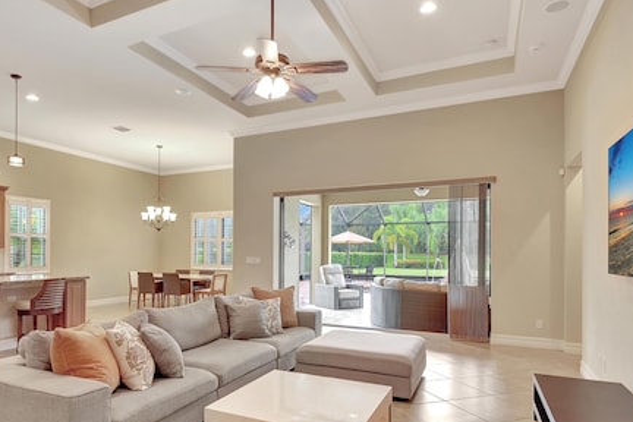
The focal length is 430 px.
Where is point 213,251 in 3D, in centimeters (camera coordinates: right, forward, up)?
(-269, 1079, -105)

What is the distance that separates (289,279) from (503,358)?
3871 millimetres

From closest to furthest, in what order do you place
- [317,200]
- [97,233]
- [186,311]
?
[186,311]
[97,233]
[317,200]

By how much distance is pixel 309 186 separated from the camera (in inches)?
285

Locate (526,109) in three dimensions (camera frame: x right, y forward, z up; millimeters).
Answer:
(2716, 6119, 1310)

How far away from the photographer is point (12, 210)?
25.4 feet

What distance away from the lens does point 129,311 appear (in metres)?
8.55

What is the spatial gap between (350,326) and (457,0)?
5.06m

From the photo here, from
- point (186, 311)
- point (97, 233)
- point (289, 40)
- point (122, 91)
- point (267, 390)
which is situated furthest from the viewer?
point (97, 233)

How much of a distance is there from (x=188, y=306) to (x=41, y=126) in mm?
5681

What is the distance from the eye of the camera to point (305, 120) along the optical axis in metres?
7.24

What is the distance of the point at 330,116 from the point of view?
7.07 m

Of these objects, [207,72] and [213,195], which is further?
[213,195]

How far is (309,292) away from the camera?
10.2 m

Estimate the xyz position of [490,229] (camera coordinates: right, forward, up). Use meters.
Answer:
(2.39, 6.34, -0.28)

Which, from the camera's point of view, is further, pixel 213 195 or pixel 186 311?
pixel 213 195

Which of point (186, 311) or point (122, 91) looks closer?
point (186, 311)

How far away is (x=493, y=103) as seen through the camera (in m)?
6.29

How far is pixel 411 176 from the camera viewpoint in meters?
6.61

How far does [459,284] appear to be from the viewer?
6.48 metres

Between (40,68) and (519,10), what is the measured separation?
5.34m

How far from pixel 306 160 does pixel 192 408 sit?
5015 mm

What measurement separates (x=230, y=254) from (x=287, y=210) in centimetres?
315
